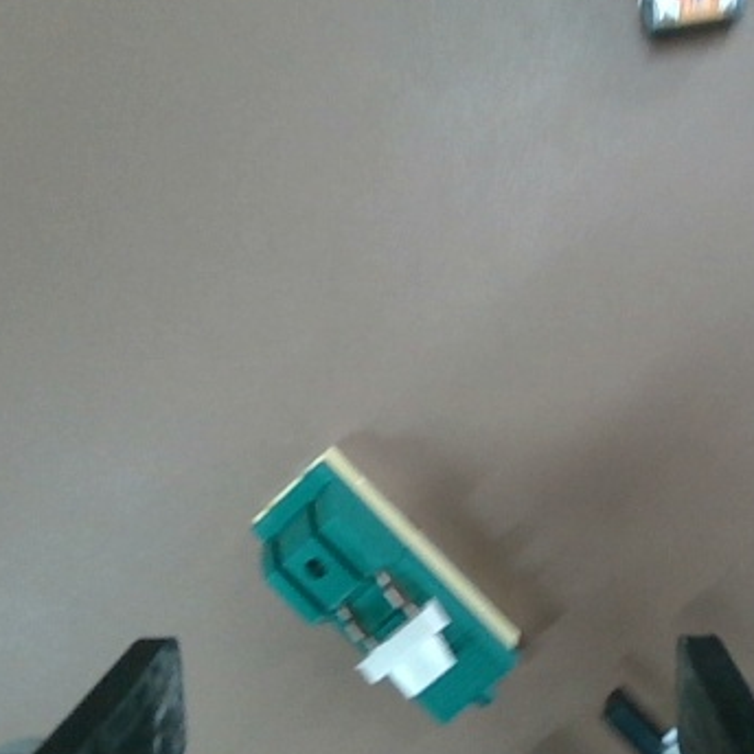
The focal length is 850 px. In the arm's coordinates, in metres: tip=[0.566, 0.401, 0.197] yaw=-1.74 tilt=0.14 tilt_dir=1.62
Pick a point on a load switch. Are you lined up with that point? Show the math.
Load switch: pixel (395, 595)
Spot straight below the gripper: (518, 429)
Error right in the image ≈ -0.047 m
Error up in the image ≈ -0.060 m
Image right, in the arm's axes = (cos(yaw), sin(yaw)) = (cos(-1.74), sin(-1.74)) = (-0.168, -0.986)
Image up, in the arm's axes = (-sin(yaw), cos(yaw)) = (0.986, -0.168)
Move = error right · image right + error up · image up = -0.047 · (-0.168, -0.986) + (-0.060) · (0.986, -0.168) = (-0.051, 0.056) m
Goal = tip + move = (0.566, 0.401) + (-0.051, 0.056) = (0.515, 0.457) m
Distance to move = √((-0.051)² + 0.056²) = 0.076 m
Lined up (within 0.02 m)? 0.076 ≥ 0.02, so no
